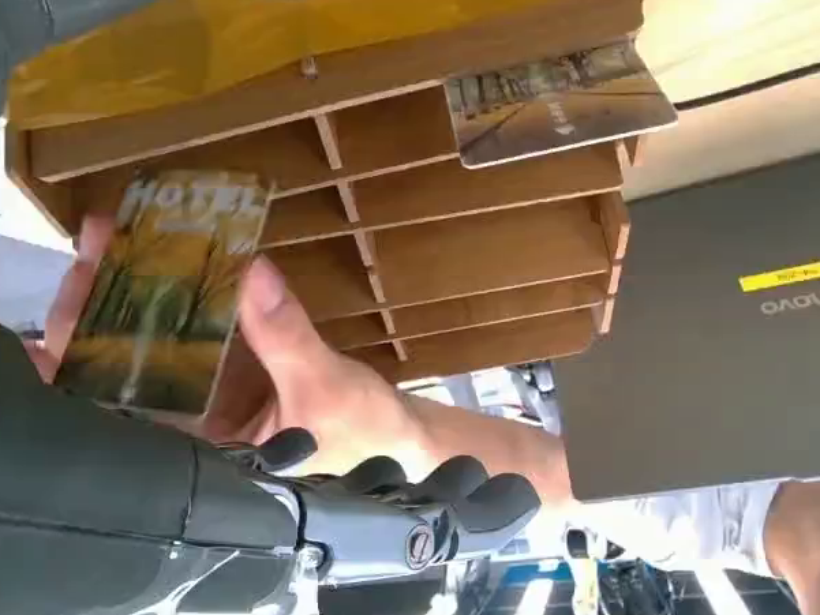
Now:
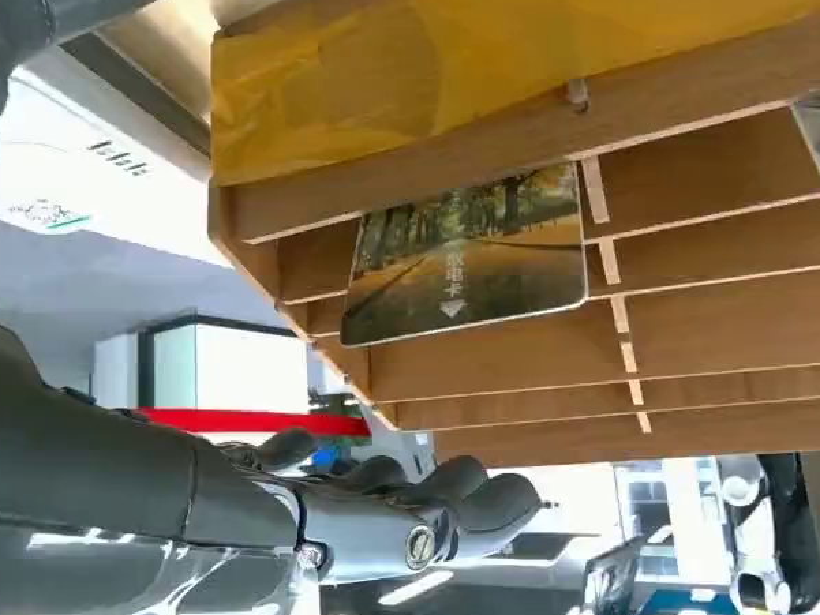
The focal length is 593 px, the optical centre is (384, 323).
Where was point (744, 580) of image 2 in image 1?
[571, 535]
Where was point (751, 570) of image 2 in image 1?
[575, 526]
